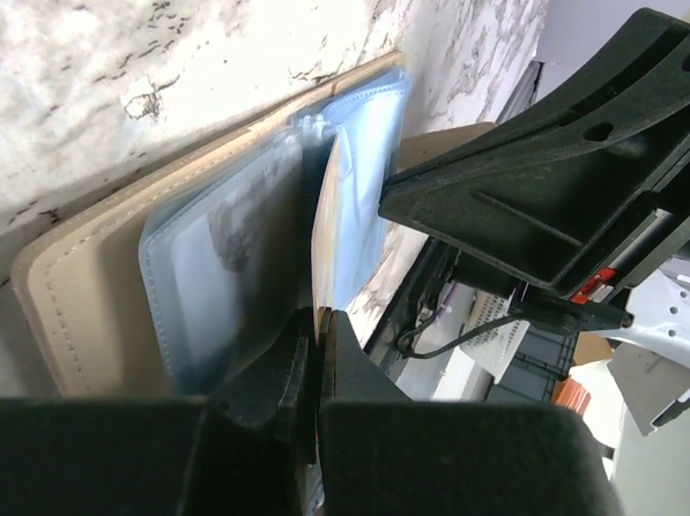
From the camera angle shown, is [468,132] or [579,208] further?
[468,132]

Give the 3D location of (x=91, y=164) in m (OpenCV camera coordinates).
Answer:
(-0.044, -0.016, 0.078)

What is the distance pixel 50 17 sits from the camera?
0.211 ft

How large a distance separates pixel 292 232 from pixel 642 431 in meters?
0.758

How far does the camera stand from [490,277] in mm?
406

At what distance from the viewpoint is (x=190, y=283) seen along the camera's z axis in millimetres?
92

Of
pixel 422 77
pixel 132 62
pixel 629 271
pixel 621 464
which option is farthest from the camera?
pixel 621 464

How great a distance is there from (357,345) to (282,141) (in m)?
0.055

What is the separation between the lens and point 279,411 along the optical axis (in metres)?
0.069

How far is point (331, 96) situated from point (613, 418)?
118.10 inches

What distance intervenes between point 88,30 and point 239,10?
3.6 cm

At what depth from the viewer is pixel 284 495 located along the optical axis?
6.2 centimetres

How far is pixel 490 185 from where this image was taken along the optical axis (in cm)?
17.3

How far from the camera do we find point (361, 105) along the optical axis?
0.144 m

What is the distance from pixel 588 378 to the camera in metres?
2.632

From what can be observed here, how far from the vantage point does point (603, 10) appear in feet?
1.628

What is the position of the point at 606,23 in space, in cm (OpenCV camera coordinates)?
(29.3, -26.3, 50.7)

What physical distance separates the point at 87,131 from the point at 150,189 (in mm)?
14

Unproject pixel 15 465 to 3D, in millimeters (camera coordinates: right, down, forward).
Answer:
(-23, 14, 30)

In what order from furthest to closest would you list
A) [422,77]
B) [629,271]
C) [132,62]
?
[422,77]
[629,271]
[132,62]

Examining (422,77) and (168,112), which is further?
(422,77)

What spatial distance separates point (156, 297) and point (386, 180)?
0.386 ft

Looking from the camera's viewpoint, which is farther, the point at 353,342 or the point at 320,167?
the point at 320,167
